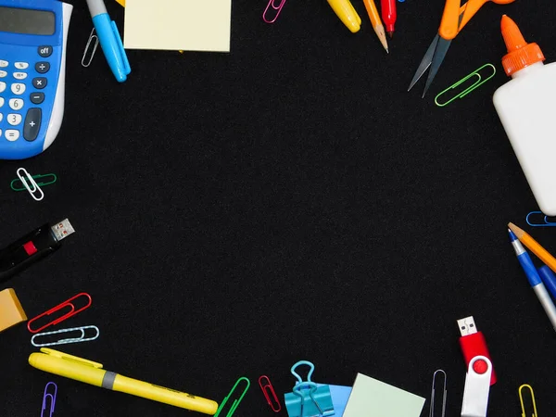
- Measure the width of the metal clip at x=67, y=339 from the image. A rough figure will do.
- 1 cm
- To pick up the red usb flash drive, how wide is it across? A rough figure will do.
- 2 cm
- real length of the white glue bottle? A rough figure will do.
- 14 cm
